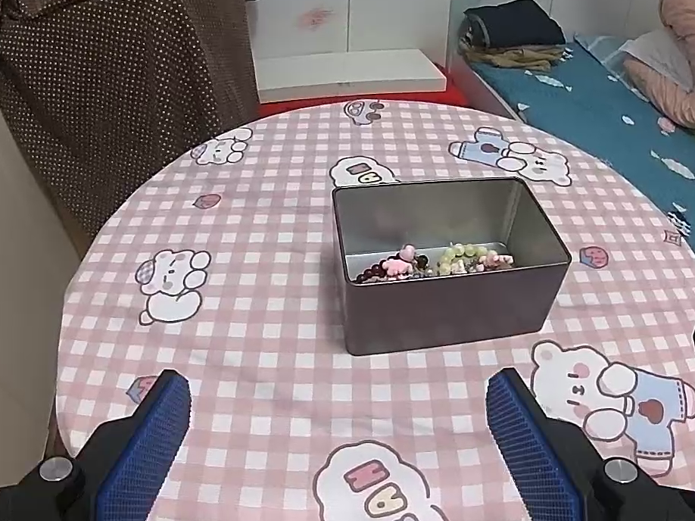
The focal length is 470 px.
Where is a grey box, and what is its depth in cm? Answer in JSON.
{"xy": [497, 213], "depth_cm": 34.6}
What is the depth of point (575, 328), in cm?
31.3
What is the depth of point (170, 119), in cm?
86.3
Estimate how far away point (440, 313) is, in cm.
28.0
